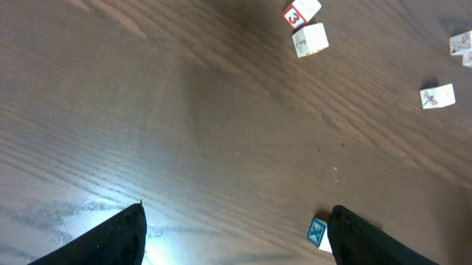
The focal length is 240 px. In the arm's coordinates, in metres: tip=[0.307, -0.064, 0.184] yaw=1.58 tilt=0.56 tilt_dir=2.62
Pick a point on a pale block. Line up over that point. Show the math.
Pale block: pixel (438, 98)
Spot straight below the gripper: (187, 164)
Offset right in the image: about 0.359 m
Offset up in the image: about 0.093 m
Image right, in the arm's axes = (cos(yaw), sin(yaw)) = (cos(1.58), sin(1.58)) = (-0.009, 1.000)
Image up, in the arm's axes = (-sin(yaw), cos(yaw)) = (-1.000, -0.009)
Move = offset right * image right + offset up * image up = 0.359 * (-0.009, 1.000) + 0.093 * (-1.000, -0.009) = (-0.096, 0.358) m
New position = tip + move = (0.307, -0.064) + (-0.096, 0.358) = (0.211, 0.294) m
Length of the move = sqrt((-0.096)^2 + 0.358^2) = 0.371 m
Lined up already (within 0.02 m)? 0.371 >= 0.02, so no
